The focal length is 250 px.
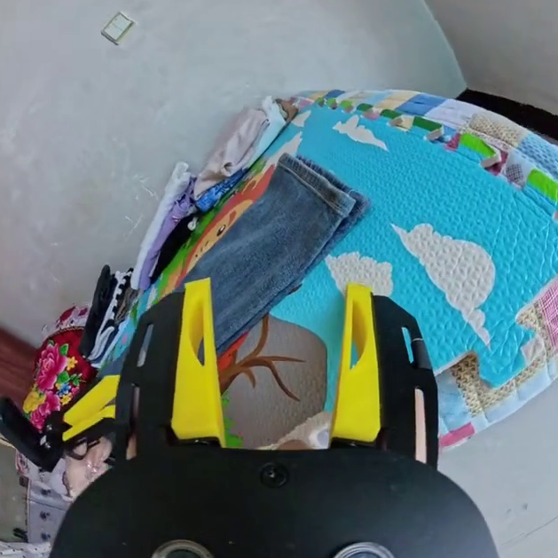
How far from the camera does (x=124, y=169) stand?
3.361 ft

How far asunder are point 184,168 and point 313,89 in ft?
2.381

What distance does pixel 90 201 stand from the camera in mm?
1061

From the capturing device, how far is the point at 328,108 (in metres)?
0.526

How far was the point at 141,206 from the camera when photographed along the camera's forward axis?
1.157 m

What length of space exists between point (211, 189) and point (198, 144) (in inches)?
16.65

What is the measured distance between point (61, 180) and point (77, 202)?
0.153 meters

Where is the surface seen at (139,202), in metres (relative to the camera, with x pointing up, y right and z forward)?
(0.399, -0.722, 1.144)

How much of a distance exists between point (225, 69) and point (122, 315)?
47.94 inches

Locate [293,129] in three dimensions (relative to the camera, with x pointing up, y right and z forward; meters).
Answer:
(0.433, 0.042, 0.647)

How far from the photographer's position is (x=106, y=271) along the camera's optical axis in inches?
46.16

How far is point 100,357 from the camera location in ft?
3.595

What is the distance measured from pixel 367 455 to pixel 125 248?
5.047 ft

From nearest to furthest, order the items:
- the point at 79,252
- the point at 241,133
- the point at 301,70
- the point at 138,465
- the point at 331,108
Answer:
the point at 138,465 → the point at 331,108 → the point at 241,133 → the point at 301,70 → the point at 79,252

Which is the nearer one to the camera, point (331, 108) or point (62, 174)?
point (331, 108)

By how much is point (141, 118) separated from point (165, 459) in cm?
130.6

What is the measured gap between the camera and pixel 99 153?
93.9 centimetres

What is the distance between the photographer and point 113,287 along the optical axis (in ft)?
3.665

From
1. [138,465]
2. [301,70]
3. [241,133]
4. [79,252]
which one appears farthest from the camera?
[79,252]

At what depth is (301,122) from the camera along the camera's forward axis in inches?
24.56

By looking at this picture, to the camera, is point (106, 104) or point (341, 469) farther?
point (106, 104)

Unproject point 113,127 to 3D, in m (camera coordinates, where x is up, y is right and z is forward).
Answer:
(0.712, -0.767, 0.887)
